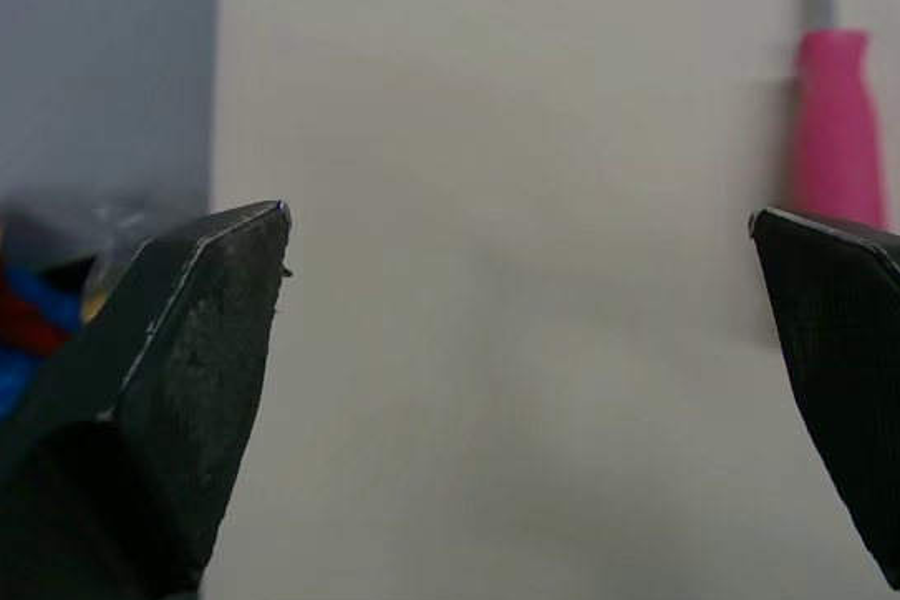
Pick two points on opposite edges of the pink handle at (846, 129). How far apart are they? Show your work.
True span ≈ 2.1 cm
Edge pixels: (798, 129), (875, 129)
Span in the image = 875 − 798 = 77 px
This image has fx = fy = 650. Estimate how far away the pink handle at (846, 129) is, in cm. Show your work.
Distance from the camera = focal length × true span / span in the image = 650 × 2.1 / 77 = 17.7 cm
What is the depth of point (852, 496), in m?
0.073
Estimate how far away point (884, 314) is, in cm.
6.8
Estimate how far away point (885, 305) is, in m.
0.067
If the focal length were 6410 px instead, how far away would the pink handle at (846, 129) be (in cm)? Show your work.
Distance from the camera = focal length × true span / span in the image = 6410 × 2.1 / 77 = 174.8 cm
